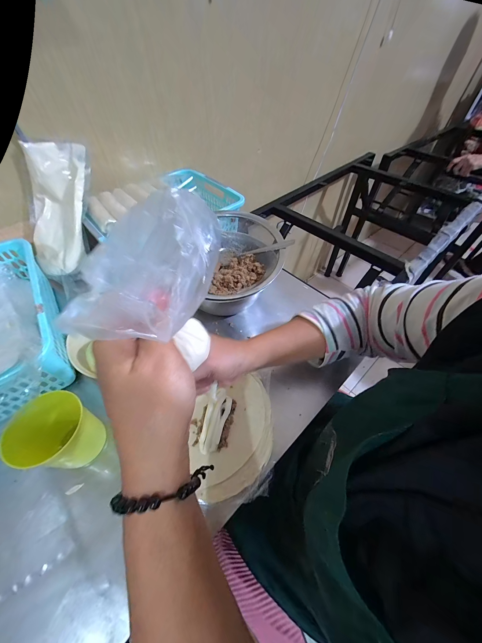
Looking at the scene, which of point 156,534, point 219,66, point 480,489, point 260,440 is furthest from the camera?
point 219,66

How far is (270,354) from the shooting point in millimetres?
291

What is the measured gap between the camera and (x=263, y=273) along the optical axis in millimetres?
420

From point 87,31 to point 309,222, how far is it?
0.594 metres

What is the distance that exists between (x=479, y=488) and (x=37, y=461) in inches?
14.36

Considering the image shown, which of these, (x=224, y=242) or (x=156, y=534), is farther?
(x=224, y=242)

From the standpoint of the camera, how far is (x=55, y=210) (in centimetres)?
47.5

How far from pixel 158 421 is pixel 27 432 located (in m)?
0.227

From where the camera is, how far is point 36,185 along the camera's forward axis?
0.455 metres

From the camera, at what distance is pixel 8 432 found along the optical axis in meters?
0.239

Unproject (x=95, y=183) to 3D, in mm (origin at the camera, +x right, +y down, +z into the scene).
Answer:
(-319, -301, 510)

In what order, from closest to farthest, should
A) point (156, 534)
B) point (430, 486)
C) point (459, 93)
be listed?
point (156, 534)
point (430, 486)
point (459, 93)

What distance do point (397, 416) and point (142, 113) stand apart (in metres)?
0.708

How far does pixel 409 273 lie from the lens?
552 millimetres

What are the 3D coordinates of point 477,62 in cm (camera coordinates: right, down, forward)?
(90.0, -98.5, 88.9)

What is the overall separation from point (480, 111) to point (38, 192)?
182.9 cm

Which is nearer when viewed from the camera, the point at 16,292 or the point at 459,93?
the point at 16,292

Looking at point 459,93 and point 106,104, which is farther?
point 459,93

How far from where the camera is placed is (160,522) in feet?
0.393

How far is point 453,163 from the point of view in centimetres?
88.0

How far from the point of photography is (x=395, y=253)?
1.663 m

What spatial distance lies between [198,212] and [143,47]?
23.33 inches

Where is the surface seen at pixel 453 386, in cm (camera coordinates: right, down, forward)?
(16.1, 4.9, 17.7)
